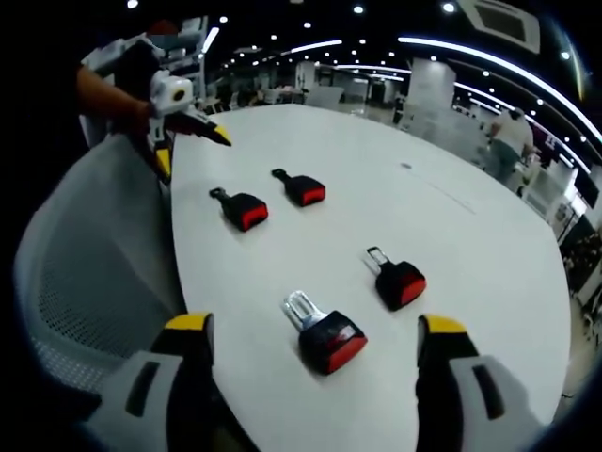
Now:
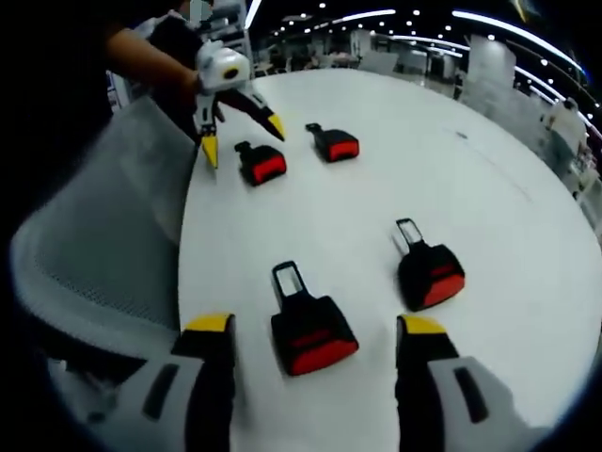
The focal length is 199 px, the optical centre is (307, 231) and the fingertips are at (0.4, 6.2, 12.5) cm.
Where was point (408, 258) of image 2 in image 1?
[381, 275]
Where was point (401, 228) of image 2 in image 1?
[371, 254]
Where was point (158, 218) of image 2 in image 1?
[138, 273]
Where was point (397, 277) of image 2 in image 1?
[376, 289]
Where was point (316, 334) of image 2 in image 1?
[336, 338]
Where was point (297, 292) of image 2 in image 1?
[311, 313]
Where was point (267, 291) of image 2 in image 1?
[282, 319]
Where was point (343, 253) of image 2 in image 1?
[332, 279]
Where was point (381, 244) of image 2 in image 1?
[356, 267]
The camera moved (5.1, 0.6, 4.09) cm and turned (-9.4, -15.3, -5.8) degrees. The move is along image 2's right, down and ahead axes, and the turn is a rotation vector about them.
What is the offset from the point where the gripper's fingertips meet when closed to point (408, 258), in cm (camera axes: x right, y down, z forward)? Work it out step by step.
Match in image 1: (381, 275)
Lens distortion: too large to triangulate
Depth by eye ≈ 14.2 cm
Right of the camera ≈ 7.9 cm
Down from the camera ≈ 2.1 cm
From the fingertips = (right, down, depth) - fingertips = (7.9, 2.1, 14.2) - (0.4, 6.2, 12.5) = (7.5, -4.1, 1.7) cm
Would the fingertips close on that exact spot? no
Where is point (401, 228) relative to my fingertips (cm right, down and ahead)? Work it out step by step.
Match in image 1: (371, 254)
Lens distortion: too large to triangulate
Depth by eye ≈ 17.0 cm
Right of the camera ≈ 8.6 cm
Down from the camera ≈ -0.3 cm
From the fingertips = (right, down, depth) - fingertips = (8.6, -0.3, 17.0) - (0.4, 6.2, 12.5) = (8.2, -6.5, 4.5) cm
Would the fingertips close on that exact spot? no
